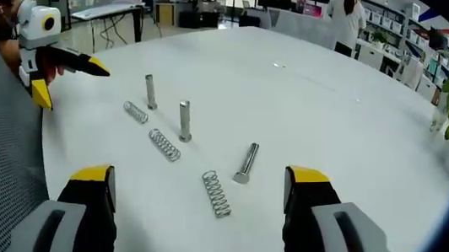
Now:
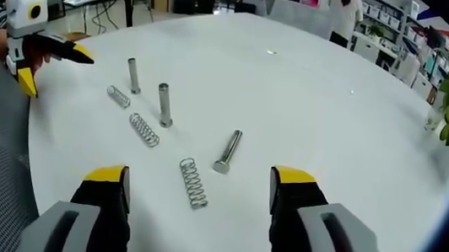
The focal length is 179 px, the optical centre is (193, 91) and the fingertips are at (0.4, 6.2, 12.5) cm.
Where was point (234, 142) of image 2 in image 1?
[252, 154]
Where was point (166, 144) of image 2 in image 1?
[187, 158]
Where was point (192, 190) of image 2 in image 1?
[216, 201]
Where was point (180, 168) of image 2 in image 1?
[202, 180]
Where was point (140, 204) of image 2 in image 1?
[165, 215]
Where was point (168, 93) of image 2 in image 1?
[189, 110]
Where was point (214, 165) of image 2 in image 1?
[235, 176]
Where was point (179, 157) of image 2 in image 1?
[200, 170]
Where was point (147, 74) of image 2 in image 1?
[161, 90]
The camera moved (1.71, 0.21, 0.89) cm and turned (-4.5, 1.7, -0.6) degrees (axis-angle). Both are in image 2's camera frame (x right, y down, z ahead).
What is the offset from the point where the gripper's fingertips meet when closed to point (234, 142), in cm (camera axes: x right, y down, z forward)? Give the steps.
Same point in image 1: (252, 154)
Lens distortion: too large to triangulate
Depth by eye ≈ 20.2 cm
Right of the camera ≈ 4.9 cm
Down from the camera ≈ 6.0 cm
From the fingertips = (right, down, depth) - fingertips = (4.9, 6.0, 20.2) - (0.4, 6.2, 12.5) = (4.5, -0.2, 7.7) cm
Between the fingers? no
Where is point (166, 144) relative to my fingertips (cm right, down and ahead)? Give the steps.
Same point in image 1: (187, 158)
Lens distortion: small
Corrected for the turn = (187, 158) rotated by (4.5, -1.7, 0.6) degrees = (181, 142)
Parallax in x = 181 - 166 = 15 px
Pixels from centre = 181 - 193 = -12 px
Depth = (focal length × move right - pixels from centre × move ahead) / parallax = (179 × 1.71 - (-12) × 0.89) / 15 = (306.09 - (-10.68)) / 15 = 316.77 / 15 = 21.1 cm
Right of the camera ≈ -3.3 cm
Down from the camera ≈ 6.5 cm
From the fingertips = (right, down, depth) - fingertips = (-3.3, 6.5, 21.1) - (0.4, 6.2, 12.5) = (-3.7, 0.3, 8.6) cm
Between the fingers? no
